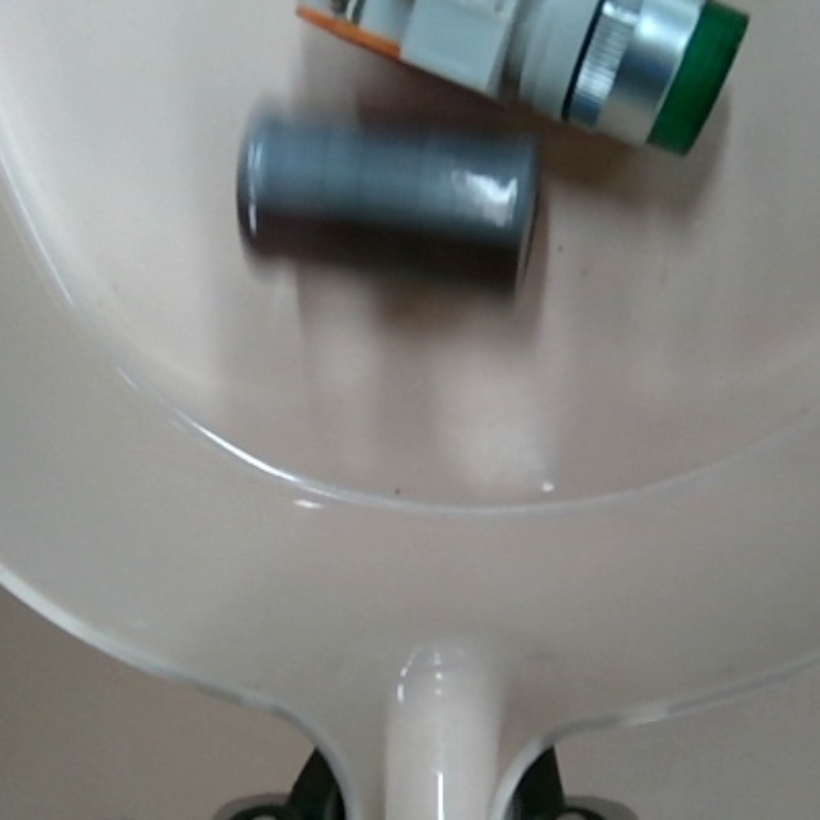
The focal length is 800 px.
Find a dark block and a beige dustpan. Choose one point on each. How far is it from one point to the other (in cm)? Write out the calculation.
Dark block: at (388, 187), depth ≈ 16.2 cm
Beige dustpan: at (501, 548), depth ≈ 17.8 cm
Difference in the image plane ≈ 7.8 cm
Depth difference = 17.8 − 16.2 = 1.6 cm
Straight-line distance = √(difference in the image plane² + depth difference²) = √(7.8² + 1.6²) = 8.0 cm
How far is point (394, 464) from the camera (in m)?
0.190
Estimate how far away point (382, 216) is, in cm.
16.4
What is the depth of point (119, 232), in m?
0.179
